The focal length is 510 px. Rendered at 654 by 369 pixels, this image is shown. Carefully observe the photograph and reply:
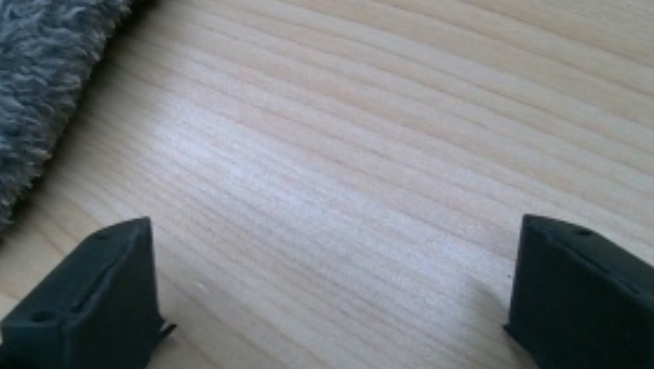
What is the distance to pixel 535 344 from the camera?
9.0 cm

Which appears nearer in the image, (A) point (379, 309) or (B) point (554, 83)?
(A) point (379, 309)

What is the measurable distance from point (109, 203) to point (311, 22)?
0.266 feet

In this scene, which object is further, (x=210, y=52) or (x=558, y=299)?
(x=210, y=52)

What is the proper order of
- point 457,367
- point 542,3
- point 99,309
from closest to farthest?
point 99,309, point 457,367, point 542,3

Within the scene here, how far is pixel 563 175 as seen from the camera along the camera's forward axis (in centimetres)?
14.0

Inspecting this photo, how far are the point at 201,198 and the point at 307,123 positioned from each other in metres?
0.036

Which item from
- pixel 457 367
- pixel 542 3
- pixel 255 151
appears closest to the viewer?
pixel 457 367

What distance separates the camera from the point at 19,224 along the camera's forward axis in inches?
5.20

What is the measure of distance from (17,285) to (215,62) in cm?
8.3

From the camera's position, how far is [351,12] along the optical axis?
0.532 feet

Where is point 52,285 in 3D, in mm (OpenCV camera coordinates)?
(-39, 14, 70)

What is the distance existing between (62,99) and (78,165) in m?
0.018

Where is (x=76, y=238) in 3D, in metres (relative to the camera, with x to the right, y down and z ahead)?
(-0.067, 0.014, 0.131)

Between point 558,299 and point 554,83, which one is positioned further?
point 554,83

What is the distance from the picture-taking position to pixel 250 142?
0.143m

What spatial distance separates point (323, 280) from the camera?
0.126 m

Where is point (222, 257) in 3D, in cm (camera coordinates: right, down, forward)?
(-2.7, 1.9, 12.9)

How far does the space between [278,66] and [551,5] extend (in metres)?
0.087

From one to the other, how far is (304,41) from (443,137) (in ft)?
0.167

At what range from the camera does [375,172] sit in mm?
139

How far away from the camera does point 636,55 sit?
15.7cm

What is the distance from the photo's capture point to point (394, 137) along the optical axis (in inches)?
5.66
